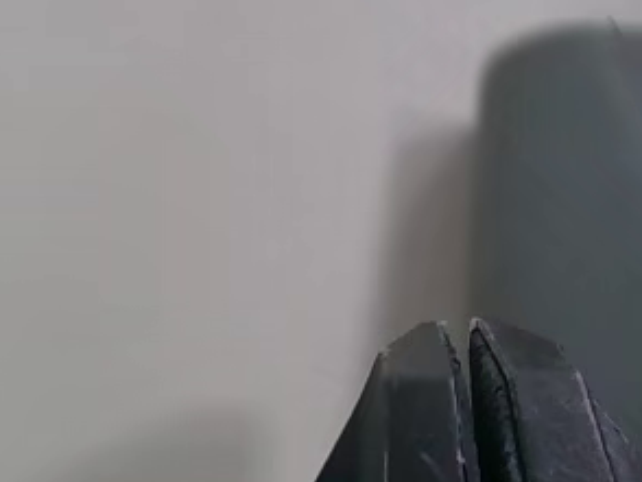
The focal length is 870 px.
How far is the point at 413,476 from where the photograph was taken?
66 mm

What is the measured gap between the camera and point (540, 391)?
7.3 cm

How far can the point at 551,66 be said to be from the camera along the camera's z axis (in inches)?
5.64

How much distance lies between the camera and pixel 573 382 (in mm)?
75

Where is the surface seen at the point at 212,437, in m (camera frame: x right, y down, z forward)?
(-0.016, 0.029, 0.126)

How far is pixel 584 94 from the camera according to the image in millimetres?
140

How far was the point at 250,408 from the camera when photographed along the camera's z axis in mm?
130

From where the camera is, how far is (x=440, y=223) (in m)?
0.152

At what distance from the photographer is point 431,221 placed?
15.2 centimetres

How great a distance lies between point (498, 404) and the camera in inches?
2.84

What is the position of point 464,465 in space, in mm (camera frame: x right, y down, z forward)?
(12, 18, 67)
